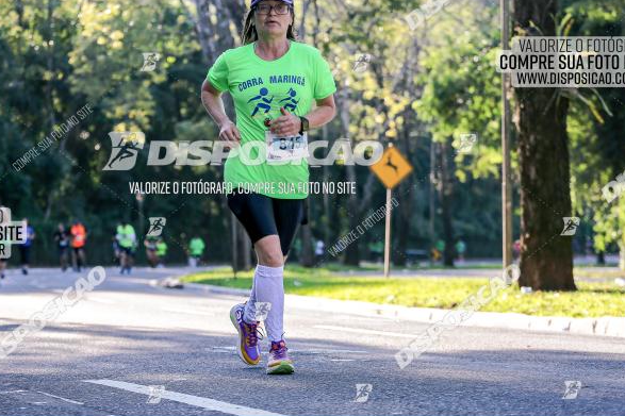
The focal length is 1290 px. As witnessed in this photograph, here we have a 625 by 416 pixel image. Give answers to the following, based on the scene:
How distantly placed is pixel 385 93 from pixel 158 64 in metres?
10.5

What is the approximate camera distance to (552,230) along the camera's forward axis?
18859mm

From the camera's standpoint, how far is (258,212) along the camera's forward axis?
737 cm

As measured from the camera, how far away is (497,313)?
50.1 ft

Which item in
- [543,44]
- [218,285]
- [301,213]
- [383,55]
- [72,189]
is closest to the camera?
[301,213]

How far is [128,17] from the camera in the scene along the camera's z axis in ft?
113

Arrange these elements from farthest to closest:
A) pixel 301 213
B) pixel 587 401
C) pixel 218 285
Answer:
1. pixel 218 285
2. pixel 301 213
3. pixel 587 401

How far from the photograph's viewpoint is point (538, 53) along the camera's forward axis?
62.3 feet

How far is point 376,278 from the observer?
30372 mm

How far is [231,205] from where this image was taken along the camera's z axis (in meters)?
7.56

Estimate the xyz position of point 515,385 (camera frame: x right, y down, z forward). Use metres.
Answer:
(1.00, 0.88, 6.45)

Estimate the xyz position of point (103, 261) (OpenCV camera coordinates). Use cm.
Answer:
(-1035, 265, 6377)

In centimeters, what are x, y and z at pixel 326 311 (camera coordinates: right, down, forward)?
(20, 152, 1911)

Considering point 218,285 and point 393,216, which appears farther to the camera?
point 393,216

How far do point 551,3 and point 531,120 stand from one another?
1730 millimetres

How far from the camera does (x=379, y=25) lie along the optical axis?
3093cm

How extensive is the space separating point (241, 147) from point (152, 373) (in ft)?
4.54

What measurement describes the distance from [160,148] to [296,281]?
3573 centimetres

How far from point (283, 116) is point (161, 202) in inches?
2256

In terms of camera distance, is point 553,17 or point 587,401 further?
point 553,17

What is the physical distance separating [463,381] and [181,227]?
5961 cm

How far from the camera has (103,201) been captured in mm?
64243

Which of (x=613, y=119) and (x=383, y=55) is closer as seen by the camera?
(x=613, y=119)
